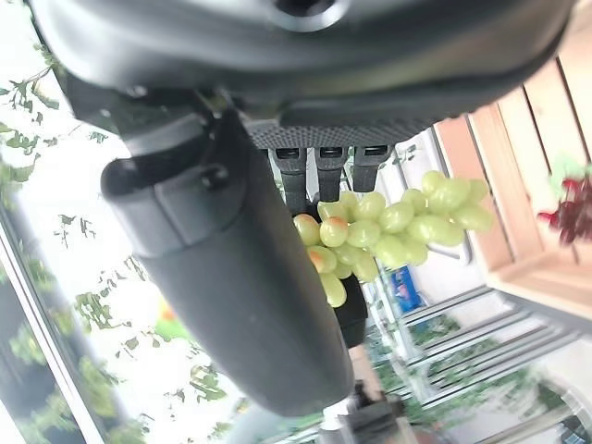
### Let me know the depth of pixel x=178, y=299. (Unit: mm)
about 67 mm

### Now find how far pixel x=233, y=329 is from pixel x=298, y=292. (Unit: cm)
about 2.0 cm

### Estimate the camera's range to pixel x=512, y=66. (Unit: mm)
about 47 mm

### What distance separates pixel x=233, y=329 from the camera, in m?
about 0.073 m

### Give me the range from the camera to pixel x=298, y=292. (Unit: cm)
about 7.7 cm

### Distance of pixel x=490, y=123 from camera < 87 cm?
yep

